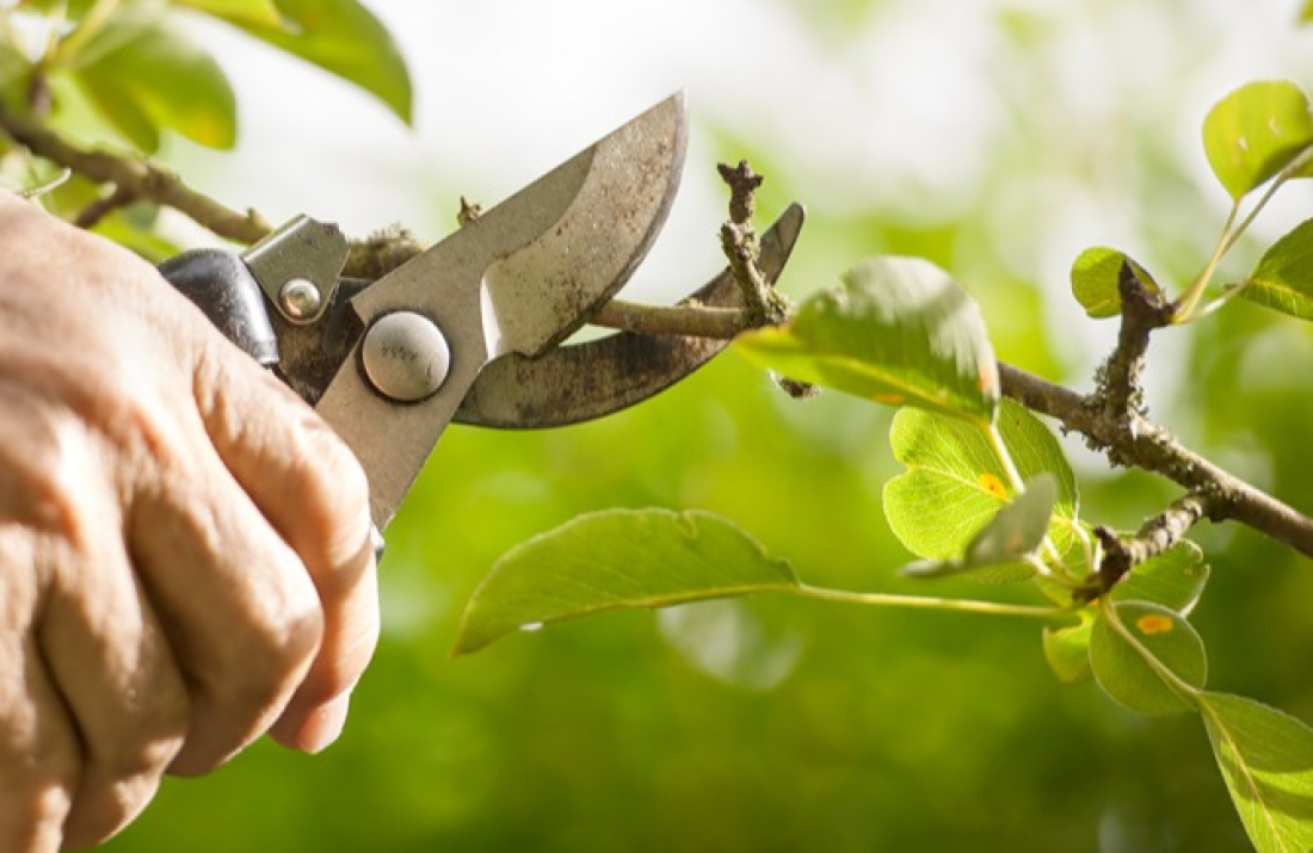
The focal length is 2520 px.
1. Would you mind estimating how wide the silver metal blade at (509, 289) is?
28 mm
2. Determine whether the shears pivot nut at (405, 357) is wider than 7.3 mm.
Yes
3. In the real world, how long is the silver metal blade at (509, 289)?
90 mm
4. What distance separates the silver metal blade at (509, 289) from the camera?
485 mm
